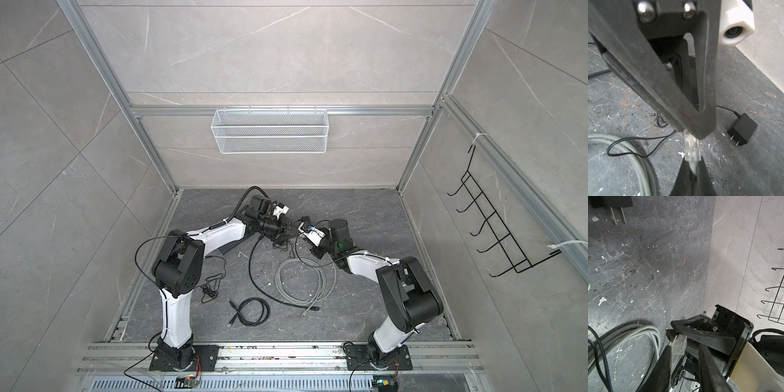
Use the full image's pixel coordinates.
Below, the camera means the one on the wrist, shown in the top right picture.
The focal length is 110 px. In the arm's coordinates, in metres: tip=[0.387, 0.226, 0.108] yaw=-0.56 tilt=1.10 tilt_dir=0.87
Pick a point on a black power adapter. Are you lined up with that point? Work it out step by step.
Black power adapter: at (742, 129)
Spot straight below the gripper: (693, 160)
Gap right in the image ≈ 0.115 m
Gap up in the image ≈ 0.059 m
Image right, in the arm's axes = (cos(yaw), sin(yaw)) = (cos(-0.56), sin(-0.56)) = (0.847, -0.531)
Image up, in the arm's axes = (-sin(yaw), cos(yaw)) = (0.531, 0.847)
Move = gap right × image right + gap up × image up = 0.115 × (0.847, -0.531) + 0.059 × (0.531, 0.847) = (0.129, -0.011) m
New position = tip + move = (0.387, 0.226) + (0.129, -0.011) = (0.516, 0.215) m
Distance to move = √(0.129² + (-0.011)²) = 0.129 m
Lined up (within 0.02 m)? 0.129 ≥ 0.02, so no
